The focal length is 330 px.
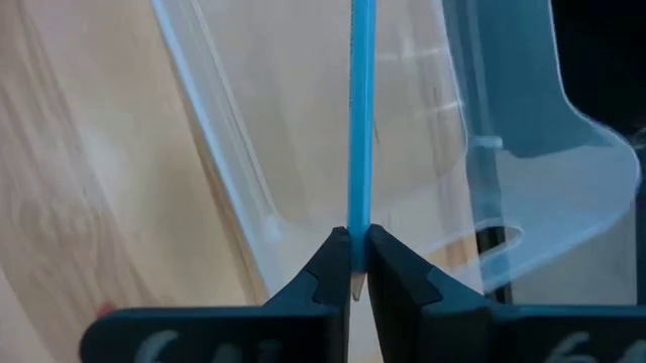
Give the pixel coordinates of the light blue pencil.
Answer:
(362, 121)

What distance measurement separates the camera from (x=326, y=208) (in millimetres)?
168

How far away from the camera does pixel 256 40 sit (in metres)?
0.146

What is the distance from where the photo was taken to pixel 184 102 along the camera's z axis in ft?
0.466

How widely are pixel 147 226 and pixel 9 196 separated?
52 millimetres

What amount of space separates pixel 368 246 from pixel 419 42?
0.121m

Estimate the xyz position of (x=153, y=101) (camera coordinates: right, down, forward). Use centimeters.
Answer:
(-7.4, -3.6, 13.9)

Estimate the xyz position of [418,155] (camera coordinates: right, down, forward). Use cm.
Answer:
(5.0, -1.6, 17.7)

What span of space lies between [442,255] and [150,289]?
0.509ft

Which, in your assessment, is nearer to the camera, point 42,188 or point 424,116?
point 42,188

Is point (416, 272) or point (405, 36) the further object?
point (405, 36)

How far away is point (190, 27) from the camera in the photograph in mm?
138

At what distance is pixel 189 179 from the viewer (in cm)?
14.8

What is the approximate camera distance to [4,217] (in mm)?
131

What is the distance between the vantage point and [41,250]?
0.449 feet

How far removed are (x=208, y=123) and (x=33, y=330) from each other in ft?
0.386

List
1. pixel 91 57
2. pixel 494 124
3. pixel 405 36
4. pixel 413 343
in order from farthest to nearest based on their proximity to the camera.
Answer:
1. pixel 494 124
2. pixel 405 36
3. pixel 91 57
4. pixel 413 343

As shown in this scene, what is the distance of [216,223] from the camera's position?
6.07 inches
